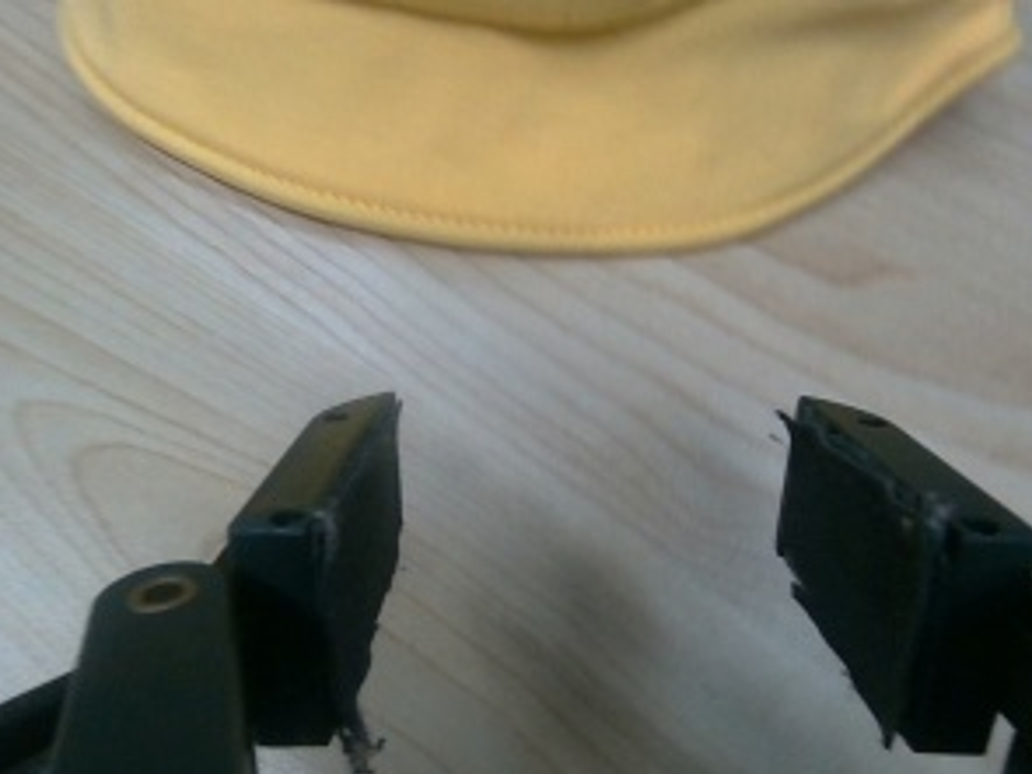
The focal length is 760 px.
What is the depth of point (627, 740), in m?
0.123
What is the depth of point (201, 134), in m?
0.155
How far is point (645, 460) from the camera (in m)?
0.142
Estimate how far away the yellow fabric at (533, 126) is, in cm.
16.3
